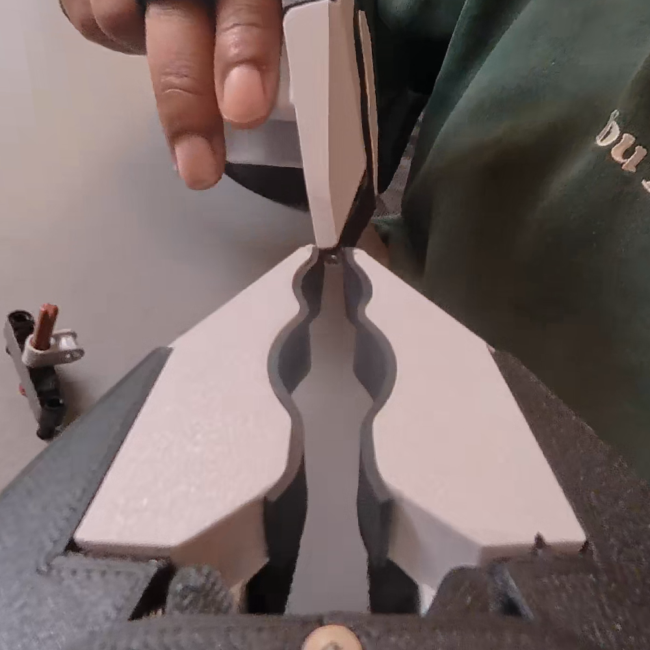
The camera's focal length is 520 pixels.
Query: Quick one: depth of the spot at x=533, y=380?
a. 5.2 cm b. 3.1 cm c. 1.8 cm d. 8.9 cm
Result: d
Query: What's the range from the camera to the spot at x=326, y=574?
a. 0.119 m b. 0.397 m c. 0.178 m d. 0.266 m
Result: c
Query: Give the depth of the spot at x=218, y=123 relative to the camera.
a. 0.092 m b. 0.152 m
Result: b
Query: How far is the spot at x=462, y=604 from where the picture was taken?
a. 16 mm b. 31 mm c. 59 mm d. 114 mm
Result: c
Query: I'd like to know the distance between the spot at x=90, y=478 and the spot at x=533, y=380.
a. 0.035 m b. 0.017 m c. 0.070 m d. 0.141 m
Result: c
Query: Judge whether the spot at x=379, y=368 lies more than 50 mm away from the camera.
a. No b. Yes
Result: b
